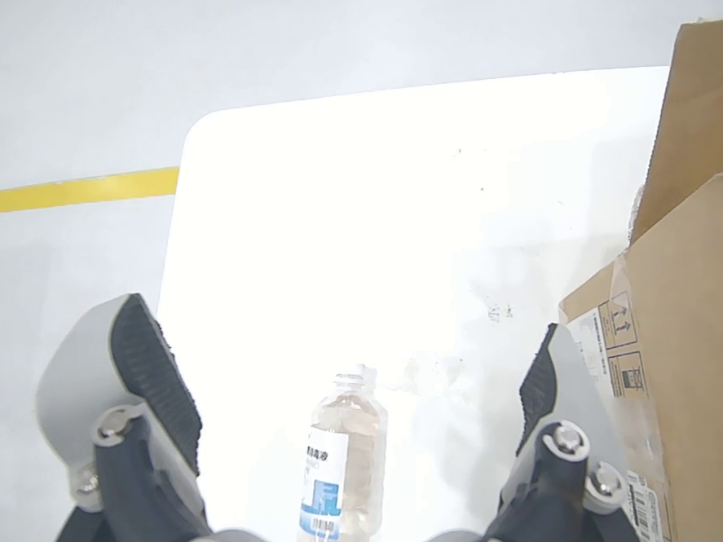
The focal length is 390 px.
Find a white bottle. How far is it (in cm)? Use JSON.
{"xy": [340, 515], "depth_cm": 33.9}
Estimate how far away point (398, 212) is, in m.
0.448
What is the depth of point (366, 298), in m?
0.436
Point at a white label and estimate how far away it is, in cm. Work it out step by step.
Position in the image: (325, 449)
Edges: (319, 536), (328, 432)
Size in the image = sqrt((328 - 319)^2 + (536 - 432)^2) = 104 px
True size: about 8.9 cm
Depth = focal length * true size / size in the image = 390 * 8.9 / 104 = 33.4 cm
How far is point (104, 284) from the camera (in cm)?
126.5
